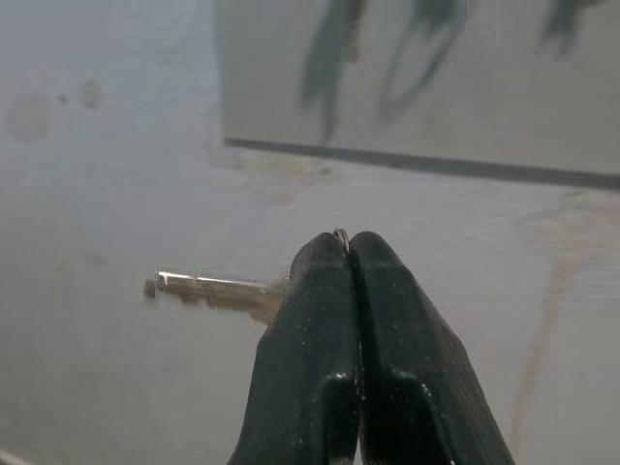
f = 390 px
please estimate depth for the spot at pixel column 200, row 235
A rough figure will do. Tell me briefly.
Depth: 40 cm.

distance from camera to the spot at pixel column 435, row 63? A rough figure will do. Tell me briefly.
It's 25 cm away.

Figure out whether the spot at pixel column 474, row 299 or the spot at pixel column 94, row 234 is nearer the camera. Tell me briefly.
the spot at pixel column 474, row 299

